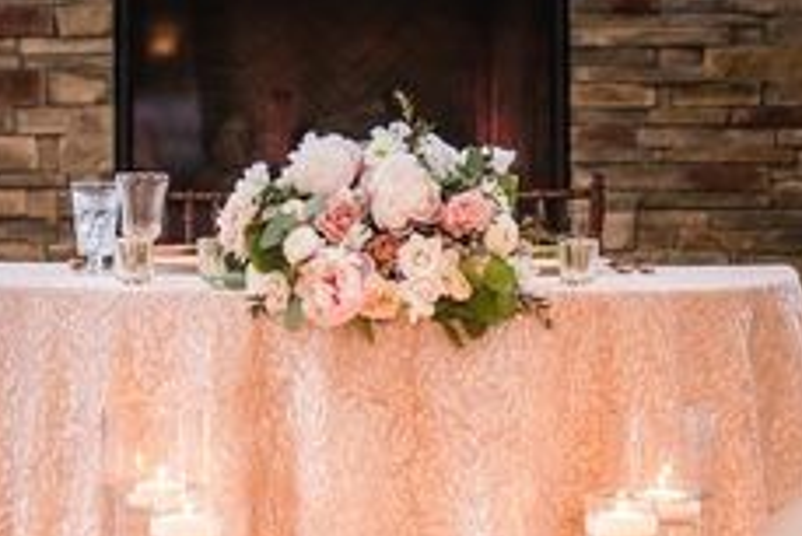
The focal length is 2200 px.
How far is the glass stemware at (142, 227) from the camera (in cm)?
351.6
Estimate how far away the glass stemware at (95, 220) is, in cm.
371.7
